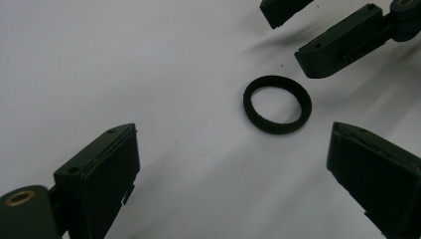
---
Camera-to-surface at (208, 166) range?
roughly 4.7 inches
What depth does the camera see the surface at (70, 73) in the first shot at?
roughly 5.7 inches
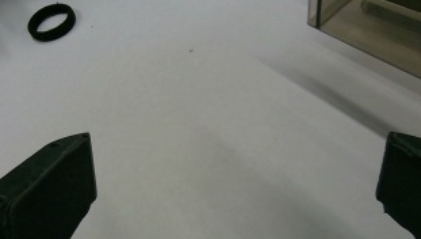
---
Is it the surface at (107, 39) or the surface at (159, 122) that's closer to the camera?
the surface at (159, 122)
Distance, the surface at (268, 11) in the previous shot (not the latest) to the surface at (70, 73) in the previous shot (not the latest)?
roughly 5.8 inches
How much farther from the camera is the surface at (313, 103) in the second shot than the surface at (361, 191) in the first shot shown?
3.8 inches
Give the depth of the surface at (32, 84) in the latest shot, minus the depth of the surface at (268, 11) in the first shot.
2.6 inches
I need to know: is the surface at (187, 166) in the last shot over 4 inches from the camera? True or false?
true
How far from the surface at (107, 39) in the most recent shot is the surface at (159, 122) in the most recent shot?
roughly 4.1 inches
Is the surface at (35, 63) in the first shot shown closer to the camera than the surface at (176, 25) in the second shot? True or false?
true
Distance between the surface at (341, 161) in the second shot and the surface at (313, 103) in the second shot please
roughly 1.5 inches
